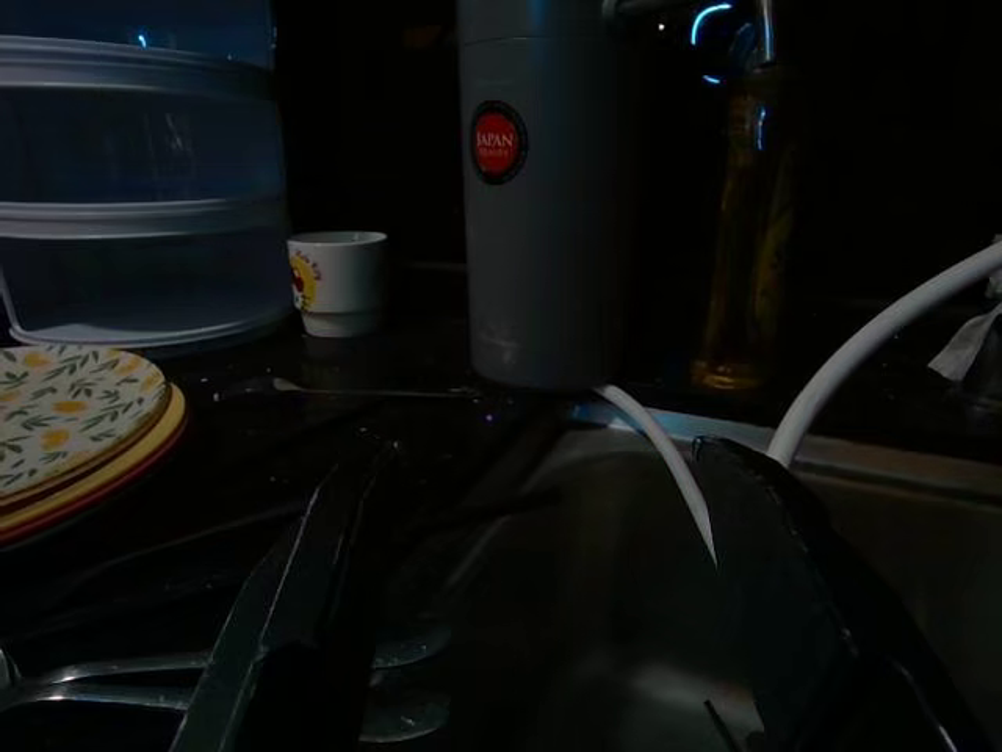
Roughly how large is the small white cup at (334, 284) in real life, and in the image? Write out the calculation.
Actual span ≈ 7.3 cm
Opposite edges: (293, 284), (382, 284)
Apparent span = 382 − 293 = 89 px
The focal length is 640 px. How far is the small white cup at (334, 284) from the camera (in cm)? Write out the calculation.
Distance from the camera = focal length × actual span ÷ apparent span = 640 × 7.3 ÷ 89 = 52.5 cm
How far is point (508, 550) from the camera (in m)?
0.349
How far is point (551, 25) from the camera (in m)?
0.352
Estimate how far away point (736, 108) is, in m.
0.382
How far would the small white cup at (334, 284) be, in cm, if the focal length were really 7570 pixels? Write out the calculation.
Distance from the camera = focal length × actual span ÷ apparent span = 7570 × 7.3 ÷ 89 = 620.9 cm
